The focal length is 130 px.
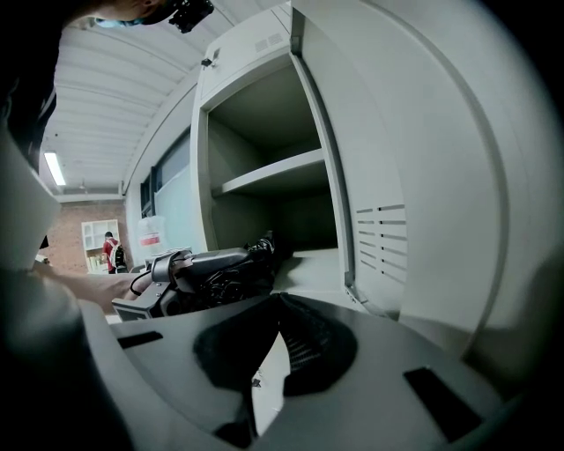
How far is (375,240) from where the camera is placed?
10.1 centimetres

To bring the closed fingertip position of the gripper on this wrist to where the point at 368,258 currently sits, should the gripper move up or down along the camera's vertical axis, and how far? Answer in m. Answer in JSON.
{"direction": "up", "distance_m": 0.020}

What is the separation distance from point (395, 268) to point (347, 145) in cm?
12.0

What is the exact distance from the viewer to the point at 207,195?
0.836ft

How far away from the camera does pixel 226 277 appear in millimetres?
151

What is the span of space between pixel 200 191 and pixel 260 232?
0.237 meters

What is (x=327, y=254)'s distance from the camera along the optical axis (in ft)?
1.146

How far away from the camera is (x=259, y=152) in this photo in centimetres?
50.3

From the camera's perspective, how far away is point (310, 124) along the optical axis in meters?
0.388

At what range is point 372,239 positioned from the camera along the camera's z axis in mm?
107

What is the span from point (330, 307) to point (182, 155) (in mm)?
2231

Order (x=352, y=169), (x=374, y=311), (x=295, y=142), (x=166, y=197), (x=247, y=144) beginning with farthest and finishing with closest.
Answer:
(x=166, y=197) > (x=295, y=142) > (x=247, y=144) > (x=352, y=169) > (x=374, y=311)

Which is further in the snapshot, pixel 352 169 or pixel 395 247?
pixel 352 169

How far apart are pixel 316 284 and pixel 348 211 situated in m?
0.118

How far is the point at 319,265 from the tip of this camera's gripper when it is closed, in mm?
189

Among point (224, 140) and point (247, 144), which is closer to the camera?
point (224, 140)

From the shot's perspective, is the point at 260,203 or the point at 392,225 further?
the point at 260,203

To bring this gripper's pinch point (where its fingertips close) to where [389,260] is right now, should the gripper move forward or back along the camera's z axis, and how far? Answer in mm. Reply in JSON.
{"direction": "back", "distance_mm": 25}

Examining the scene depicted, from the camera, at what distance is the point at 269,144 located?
0.488 meters

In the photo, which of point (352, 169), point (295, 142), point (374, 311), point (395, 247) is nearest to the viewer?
point (395, 247)

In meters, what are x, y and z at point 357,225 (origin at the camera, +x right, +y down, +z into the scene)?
(0.080, 0.000, 0.132)

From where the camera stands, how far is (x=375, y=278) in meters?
0.104

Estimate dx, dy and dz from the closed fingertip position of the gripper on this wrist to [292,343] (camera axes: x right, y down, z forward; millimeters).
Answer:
(15, 40, -22)

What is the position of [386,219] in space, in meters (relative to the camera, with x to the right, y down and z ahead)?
(0.075, -0.004, 0.082)

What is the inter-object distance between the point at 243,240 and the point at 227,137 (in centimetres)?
29.2

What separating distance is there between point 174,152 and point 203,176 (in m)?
2.266

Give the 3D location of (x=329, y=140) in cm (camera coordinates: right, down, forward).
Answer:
(5.7, -10.3, 14.1)
